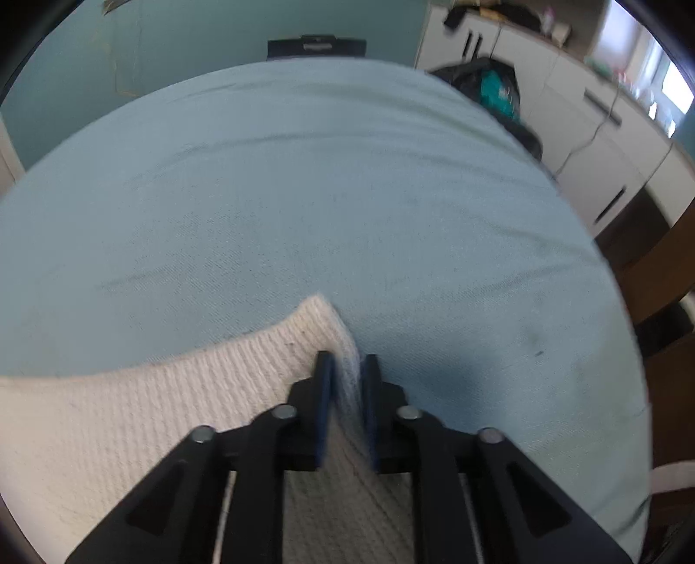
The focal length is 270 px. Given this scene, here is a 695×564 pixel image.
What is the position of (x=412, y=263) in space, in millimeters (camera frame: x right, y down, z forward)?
(28, -13, 117)

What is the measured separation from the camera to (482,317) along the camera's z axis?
0.115 meters

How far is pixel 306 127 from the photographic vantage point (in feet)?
0.535

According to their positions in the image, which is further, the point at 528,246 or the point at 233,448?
the point at 528,246

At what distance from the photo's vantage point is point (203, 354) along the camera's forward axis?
0.341 feet

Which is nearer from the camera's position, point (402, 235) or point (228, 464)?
point (228, 464)

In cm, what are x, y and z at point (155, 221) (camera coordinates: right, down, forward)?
(-10.3, -3.9, 11.2)

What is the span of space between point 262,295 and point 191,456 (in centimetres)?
7.2

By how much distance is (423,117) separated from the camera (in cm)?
20.0

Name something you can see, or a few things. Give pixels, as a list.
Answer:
- dark bag (491, 87)

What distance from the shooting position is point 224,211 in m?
0.121

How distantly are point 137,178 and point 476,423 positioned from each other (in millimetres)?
239

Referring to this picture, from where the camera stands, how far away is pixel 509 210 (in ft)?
0.501

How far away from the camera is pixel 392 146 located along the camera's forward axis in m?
0.163

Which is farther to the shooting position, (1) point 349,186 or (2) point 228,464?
(1) point 349,186

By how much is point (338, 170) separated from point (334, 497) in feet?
0.533

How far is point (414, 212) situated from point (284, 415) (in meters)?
0.114

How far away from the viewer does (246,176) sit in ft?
0.436
